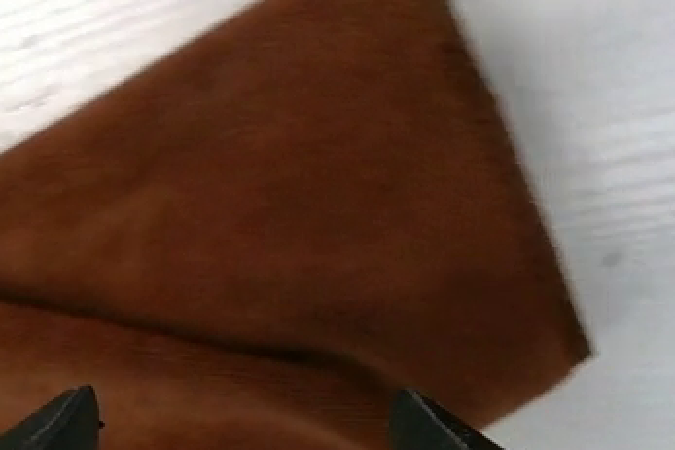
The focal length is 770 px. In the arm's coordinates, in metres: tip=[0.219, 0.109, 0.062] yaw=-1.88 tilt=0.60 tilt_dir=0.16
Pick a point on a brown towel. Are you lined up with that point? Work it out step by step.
Brown towel: at (283, 230)
Going straight down, the gripper lands at: (299, 327)
Offset right in the image ≈ -0.004 m
Offset up in the image ≈ 0.025 m
Image right, in the arm's axes = (cos(yaw), sin(yaw)) = (cos(-1.88), sin(-1.88)) = (-0.304, -0.953)
Image up, in the arm's axes = (-sin(yaw), cos(yaw)) = (0.953, -0.304)
Move = offset right * image right + offset up * image up = -0.004 * (-0.304, -0.953) + 0.025 * (0.953, -0.304) = (0.025, -0.004) m
Target = tip + move = (0.219, 0.109) + (0.025, -0.004) = (0.244, 0.105) m
Distance to move = sqrt(0.025^2 + (-0.004)^2) = 0.025 m
Lined up (within 0.02 m)? 0.025 >= 0.02, so no
